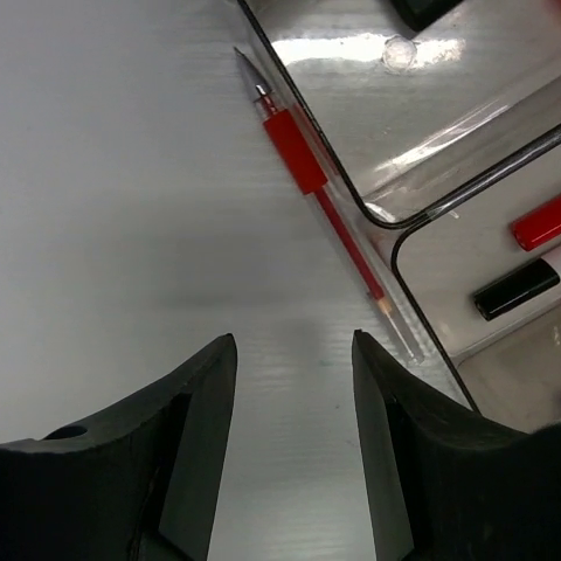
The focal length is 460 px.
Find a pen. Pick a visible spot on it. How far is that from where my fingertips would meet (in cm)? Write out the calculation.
Where the fingertips would meet: at (293, 343), depth ~ 14.9 cm
Pen: at (279, 123), depth ~ 16.4 cm
Forward = object depth - fingertip depth = 16.4 - 14.9 = 1.5 cm
Right of the fingertips ~ -0.5 cm
Down from the fingertips ~ -7.6 cm
Straight-line distance = sqrt(forward**2 + right**2 + down**2) = sqrt(1.5**2 + (-0.5)**2 + (-7.6)**2) = 7.8 cm
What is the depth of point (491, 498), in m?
0.045
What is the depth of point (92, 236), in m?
0.177
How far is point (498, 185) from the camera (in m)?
0.179
